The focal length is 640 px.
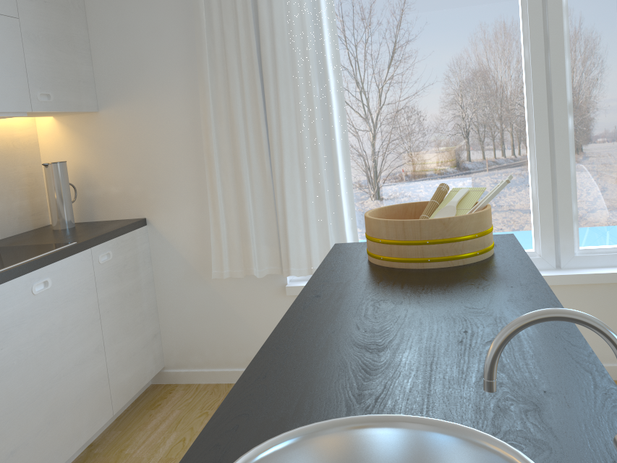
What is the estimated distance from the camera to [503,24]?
307 centimetres

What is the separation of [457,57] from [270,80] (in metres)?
0.93

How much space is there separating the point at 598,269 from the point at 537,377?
235cm

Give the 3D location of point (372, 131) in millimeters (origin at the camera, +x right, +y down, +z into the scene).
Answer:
(327, -516, 3276)

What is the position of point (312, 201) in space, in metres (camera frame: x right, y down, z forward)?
(0.02, -0.15, 3.20)

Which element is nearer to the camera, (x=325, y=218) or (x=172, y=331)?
(x=325, y=218)

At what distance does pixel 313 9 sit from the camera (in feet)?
10.2

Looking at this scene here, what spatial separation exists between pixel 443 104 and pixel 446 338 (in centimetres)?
217

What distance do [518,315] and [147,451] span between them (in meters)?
2.11

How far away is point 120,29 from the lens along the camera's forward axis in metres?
3.33

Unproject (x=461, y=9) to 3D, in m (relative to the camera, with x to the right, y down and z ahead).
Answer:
(0.75, -1.08, 3.09)

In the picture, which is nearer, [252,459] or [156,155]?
[252,459]

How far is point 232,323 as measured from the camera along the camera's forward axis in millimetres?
3513

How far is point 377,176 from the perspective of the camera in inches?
130

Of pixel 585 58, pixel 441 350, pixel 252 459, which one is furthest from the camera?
pixel 585 58

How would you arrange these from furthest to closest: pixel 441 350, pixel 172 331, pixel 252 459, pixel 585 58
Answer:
pixel 172 331
pixel 585 58
pixel 441 350
pixel 252 459

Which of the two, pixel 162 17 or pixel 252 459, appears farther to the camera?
pixel 162 17

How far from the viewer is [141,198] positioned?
3.48 metres

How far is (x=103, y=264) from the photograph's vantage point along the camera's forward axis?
3024mm

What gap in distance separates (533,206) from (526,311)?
6.47 ft

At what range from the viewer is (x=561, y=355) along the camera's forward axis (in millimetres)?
1105

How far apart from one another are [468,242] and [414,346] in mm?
655

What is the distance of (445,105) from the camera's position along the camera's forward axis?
3.19 meters
